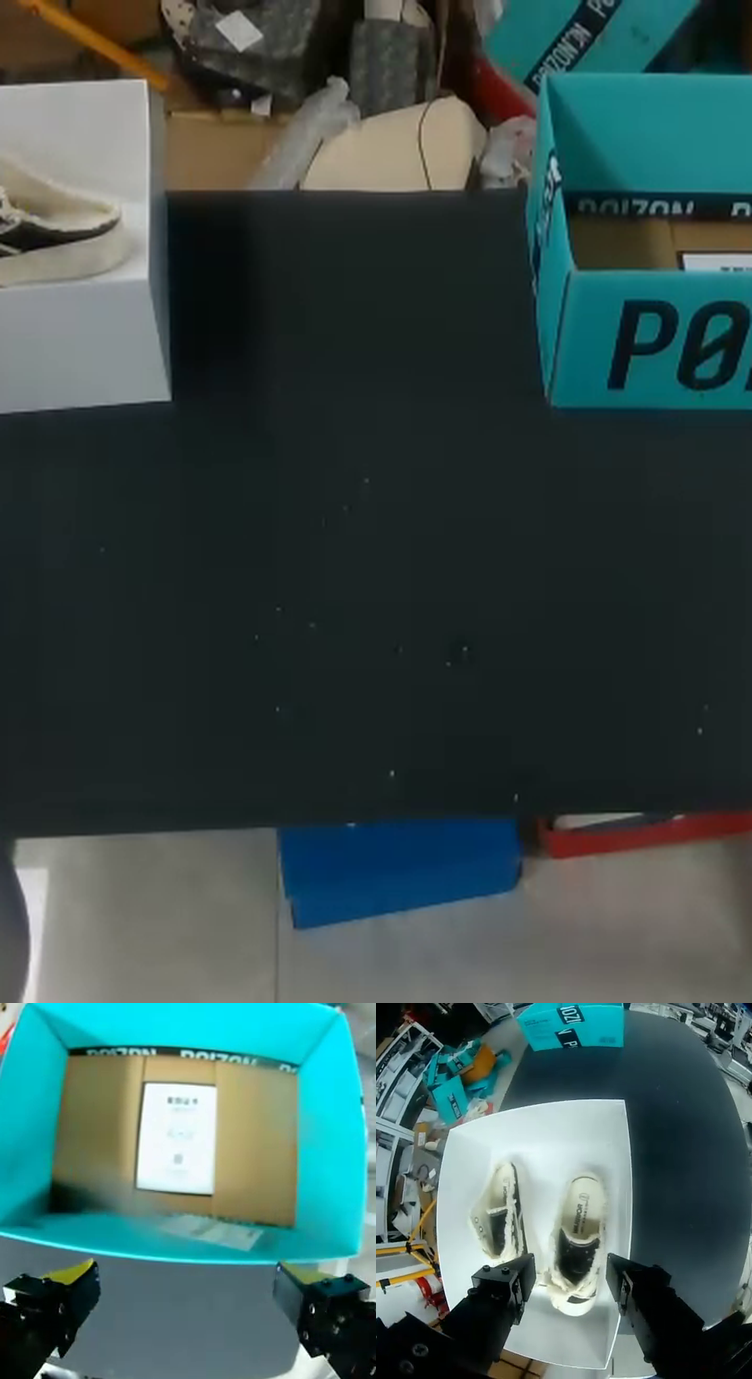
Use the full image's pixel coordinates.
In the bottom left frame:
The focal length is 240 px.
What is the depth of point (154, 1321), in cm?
34.8
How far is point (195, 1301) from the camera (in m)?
0.348
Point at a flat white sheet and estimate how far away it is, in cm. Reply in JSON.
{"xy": [178, 1138], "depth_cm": 34.4}
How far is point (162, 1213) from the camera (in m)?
0.344
